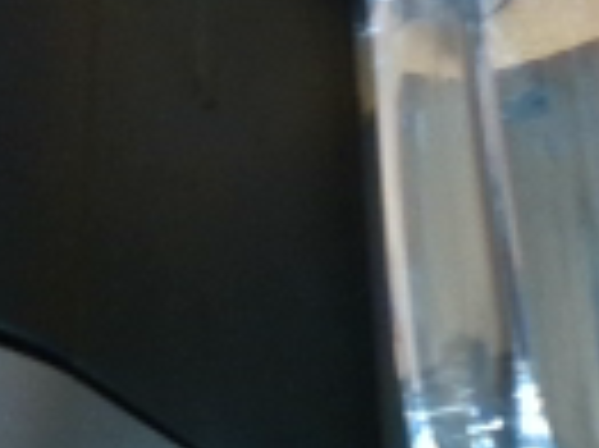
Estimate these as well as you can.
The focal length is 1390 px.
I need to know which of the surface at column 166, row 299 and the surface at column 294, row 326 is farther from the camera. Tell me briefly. Farther: the surface at column 294, row 326
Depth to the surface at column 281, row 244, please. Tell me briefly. 12.2 inches from the camera.
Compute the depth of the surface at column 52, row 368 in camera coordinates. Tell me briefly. Depth: 8.4 inches.
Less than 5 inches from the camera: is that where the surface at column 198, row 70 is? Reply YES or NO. NO
